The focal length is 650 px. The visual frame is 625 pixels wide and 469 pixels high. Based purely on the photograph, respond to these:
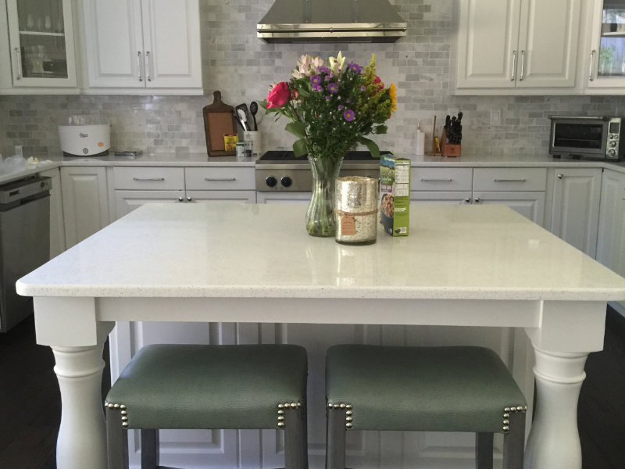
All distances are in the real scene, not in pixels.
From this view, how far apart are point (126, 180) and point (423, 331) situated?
9.28 feet

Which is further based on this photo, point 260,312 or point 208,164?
point 208,164

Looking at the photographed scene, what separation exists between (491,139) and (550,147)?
0.42 meters

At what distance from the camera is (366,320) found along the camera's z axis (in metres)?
1.53

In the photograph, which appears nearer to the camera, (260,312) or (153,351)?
(260,312)

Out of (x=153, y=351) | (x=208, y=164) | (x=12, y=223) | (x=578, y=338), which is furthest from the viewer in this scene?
(x=208, y=164)

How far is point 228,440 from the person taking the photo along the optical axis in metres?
2.10

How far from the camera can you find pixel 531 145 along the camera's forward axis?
15.5ft

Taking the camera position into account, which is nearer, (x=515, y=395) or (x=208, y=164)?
(x=515, y=395)

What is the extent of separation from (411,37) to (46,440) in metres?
3.44

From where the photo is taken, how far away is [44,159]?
14.5 feet

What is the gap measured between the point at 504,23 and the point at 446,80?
0.57 meters

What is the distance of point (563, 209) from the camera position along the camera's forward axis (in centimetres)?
419

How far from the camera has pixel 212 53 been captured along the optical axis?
4.64 metres

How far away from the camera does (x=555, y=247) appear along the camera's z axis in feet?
6.02

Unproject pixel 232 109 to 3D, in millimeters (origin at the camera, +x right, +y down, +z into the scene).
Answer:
(-572, -890, 4672)

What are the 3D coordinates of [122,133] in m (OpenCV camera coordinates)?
(-1.39, -0.74, 4.79)

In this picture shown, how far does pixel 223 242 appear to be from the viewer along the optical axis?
6.21 ft

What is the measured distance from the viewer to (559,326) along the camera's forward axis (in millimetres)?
1499

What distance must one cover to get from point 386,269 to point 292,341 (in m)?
0.54

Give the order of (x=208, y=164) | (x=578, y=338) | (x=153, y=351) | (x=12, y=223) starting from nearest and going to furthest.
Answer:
(x=578, y=338)
(x=153, y=351)
(x=12, y=223)
(x=208, y=164)

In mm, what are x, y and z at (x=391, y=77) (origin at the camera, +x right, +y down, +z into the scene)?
(561, -1108, 4629)

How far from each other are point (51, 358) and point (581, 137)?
3432mm
